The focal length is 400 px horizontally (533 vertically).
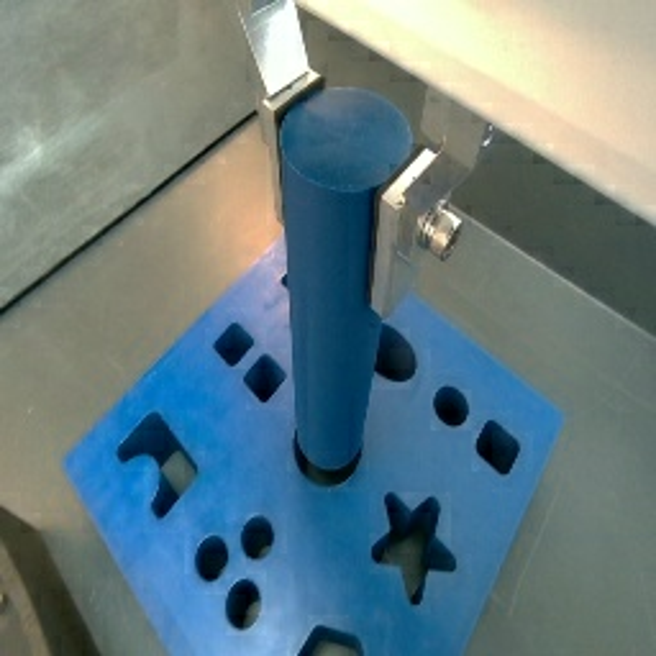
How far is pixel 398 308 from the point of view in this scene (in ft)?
0.978

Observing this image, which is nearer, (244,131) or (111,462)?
(111,462)

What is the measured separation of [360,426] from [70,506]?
0.757 ft

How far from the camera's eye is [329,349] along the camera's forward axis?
0.494 feet

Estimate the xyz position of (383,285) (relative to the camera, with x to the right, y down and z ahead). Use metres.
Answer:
(0.019, -0.010, 0.124)

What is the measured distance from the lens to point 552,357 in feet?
1.100

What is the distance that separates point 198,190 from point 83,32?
0.164 m

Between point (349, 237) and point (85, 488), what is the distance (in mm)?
219

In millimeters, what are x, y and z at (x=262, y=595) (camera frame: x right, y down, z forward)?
(-31, 108, 213)

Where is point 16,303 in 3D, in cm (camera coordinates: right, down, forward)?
(-29.2, -1.7, 38.0)

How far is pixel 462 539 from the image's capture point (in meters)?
0.224

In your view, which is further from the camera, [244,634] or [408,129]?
[244,634]

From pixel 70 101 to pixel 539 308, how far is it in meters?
0.484

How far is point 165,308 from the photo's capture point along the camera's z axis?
0.372 metres

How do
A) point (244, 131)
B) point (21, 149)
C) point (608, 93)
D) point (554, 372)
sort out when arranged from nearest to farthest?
point (608, 93) → point (554, 372) → point (21, 149) → point (244, 131)

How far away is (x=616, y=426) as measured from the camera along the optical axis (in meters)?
0.305

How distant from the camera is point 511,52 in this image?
79 mm

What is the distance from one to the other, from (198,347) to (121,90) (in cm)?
27.8

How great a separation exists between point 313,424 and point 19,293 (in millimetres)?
347

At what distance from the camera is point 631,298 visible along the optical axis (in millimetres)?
344

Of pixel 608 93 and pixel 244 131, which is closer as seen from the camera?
pixel 608 93

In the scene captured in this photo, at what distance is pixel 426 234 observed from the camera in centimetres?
11.4

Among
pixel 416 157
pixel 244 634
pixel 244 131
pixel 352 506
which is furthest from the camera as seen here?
pixel 244 131
